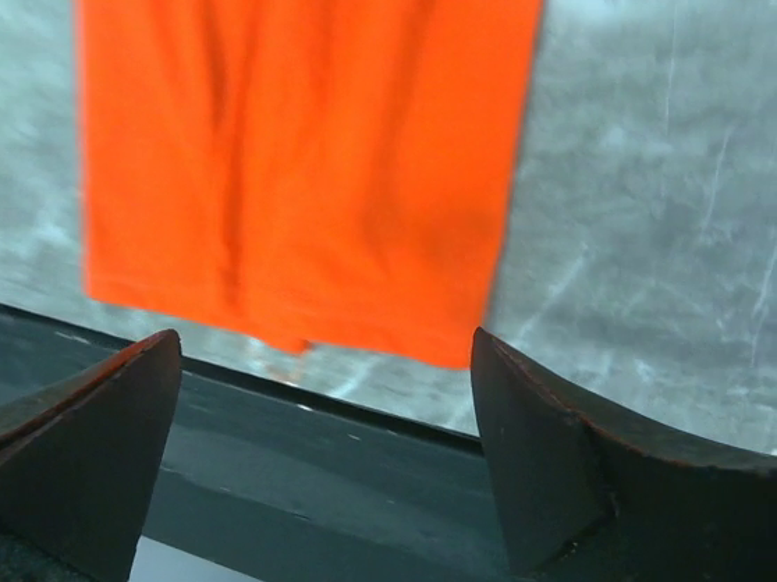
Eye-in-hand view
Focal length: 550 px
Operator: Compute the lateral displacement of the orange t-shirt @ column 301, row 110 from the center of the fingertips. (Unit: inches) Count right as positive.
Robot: -0.5
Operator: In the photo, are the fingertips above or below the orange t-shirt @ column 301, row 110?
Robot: below
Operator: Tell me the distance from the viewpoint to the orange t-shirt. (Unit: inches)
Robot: 8.5
